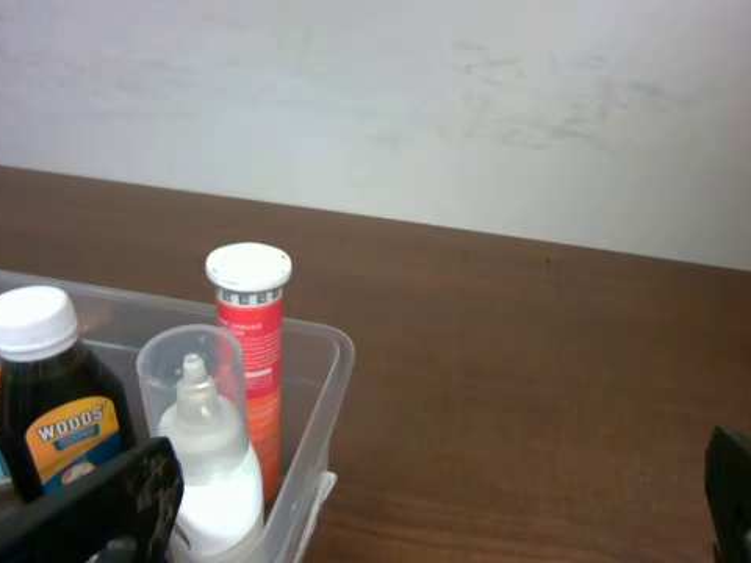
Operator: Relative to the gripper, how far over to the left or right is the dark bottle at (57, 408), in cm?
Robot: left: 16.1 centimeters
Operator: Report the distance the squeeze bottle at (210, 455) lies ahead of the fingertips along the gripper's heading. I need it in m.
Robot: 0.058 meters
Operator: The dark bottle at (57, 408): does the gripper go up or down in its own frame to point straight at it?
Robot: down
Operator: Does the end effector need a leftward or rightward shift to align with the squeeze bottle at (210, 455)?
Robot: left
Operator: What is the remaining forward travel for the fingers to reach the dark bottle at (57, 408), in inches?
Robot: 4.1 inches
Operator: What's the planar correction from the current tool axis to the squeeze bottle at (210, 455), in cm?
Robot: left: 7.2 centimeters; down: 5.3 centimeters
